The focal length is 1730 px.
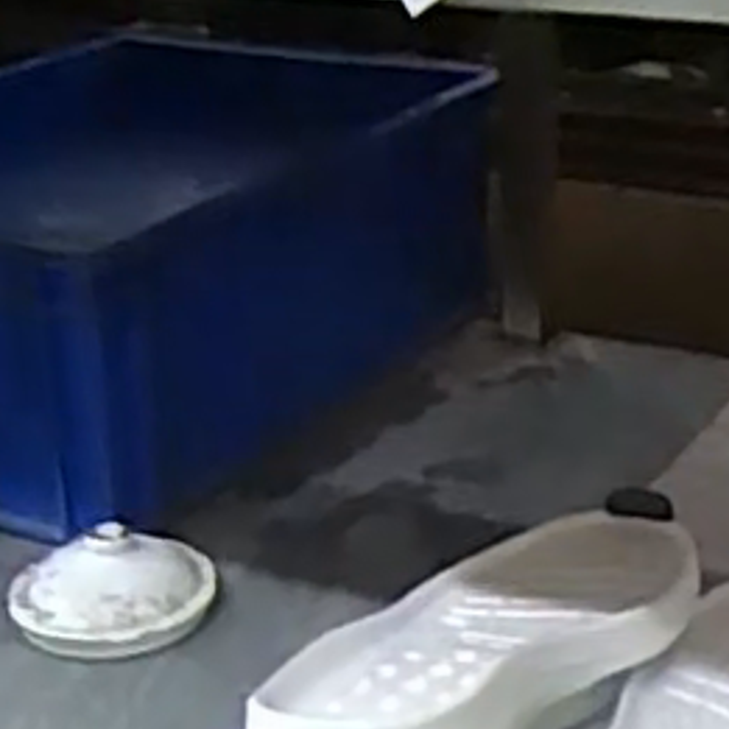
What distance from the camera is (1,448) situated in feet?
3.207

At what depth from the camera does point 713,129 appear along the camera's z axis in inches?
100.94

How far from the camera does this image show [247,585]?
920 millimetres

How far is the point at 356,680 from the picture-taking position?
702 mm

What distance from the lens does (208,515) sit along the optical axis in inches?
38.05

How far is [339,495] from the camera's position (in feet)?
3.339

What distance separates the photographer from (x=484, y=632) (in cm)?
75.9

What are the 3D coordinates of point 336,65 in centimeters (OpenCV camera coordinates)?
(-2.1, -22.6, 131.8)

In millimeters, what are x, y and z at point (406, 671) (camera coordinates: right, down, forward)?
(17, 127, 709)

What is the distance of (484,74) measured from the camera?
1.263 m

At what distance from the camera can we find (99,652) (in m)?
0.853

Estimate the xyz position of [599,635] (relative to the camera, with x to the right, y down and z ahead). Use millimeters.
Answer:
(100, 116, 734)
